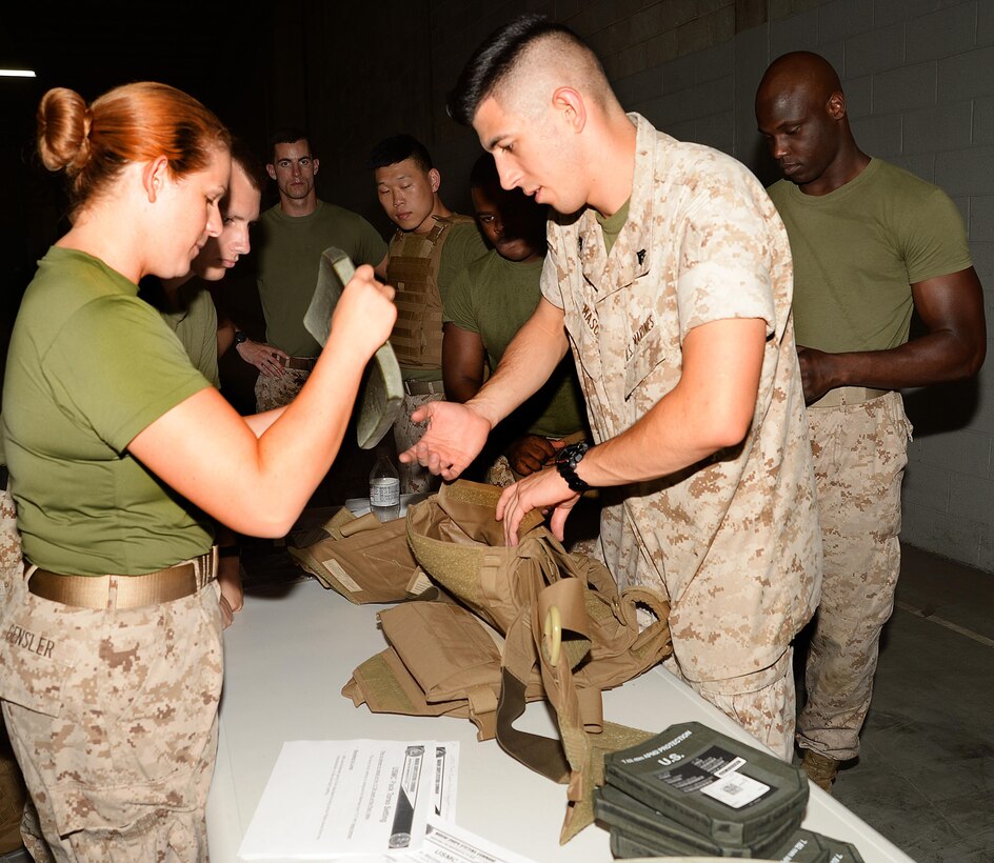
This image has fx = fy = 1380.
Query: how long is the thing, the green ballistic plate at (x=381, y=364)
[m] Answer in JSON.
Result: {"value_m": 0.30}
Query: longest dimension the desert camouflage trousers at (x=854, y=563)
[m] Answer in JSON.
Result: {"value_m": 0.91}
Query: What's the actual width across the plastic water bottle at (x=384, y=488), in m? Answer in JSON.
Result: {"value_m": 0.07}
